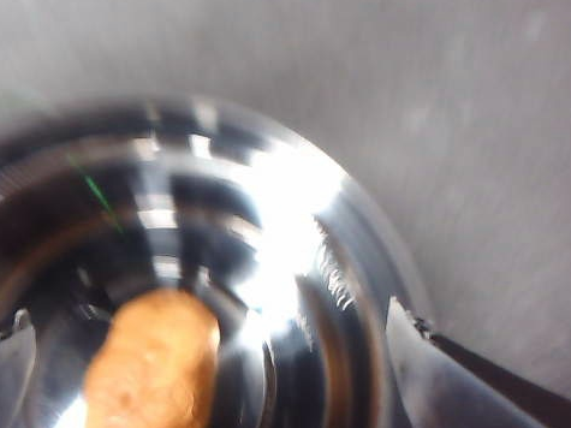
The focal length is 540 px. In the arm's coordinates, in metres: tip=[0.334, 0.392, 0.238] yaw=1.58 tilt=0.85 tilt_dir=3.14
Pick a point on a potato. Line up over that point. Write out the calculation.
Potato: pixel (152, 392)
Where the gripper would land: (206, 407)
Error right in the image ≈ -0.024 m
Error up in the image ≈ 0.004 m
Image right, in the arm's axes = (cos(yaw), sin(yaw)) = (cos(1.58), sin(1.58)) = (-0.009, 1.000)
Image up, in the arm's axes = (-sin(yaw), cos(yaw)) = (-1.000, -0.009)
Move = error right × image right + error up × image up = -0.024 × (-0.009, 1.000) + 0.004 × (-1.000, -0.009) = (-0.004, -0.024) m
Goal = tip + move = (0.334, 0.392) + (-0.004, -0.024) = (0.330, 0.368) m
Distance to move = √((-0.004)² + (-0.024)²) = 0.024 m
Lined up before the move (within 0.02 m)? 0.024 ≥ 0.02, so no
